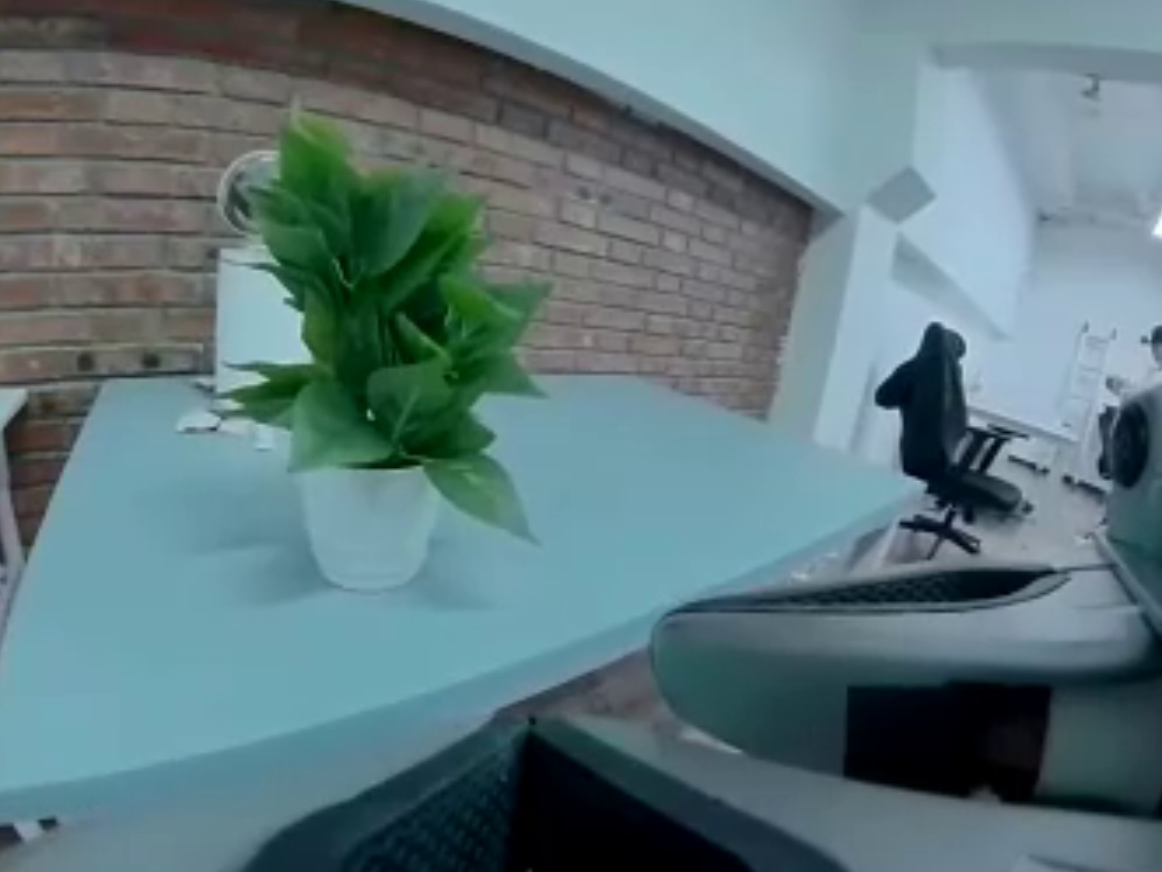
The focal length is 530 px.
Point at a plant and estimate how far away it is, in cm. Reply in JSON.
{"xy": [376, 330], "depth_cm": 28.4}
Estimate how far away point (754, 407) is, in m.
1.835
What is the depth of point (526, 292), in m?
0.321
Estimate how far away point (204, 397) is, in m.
0.690
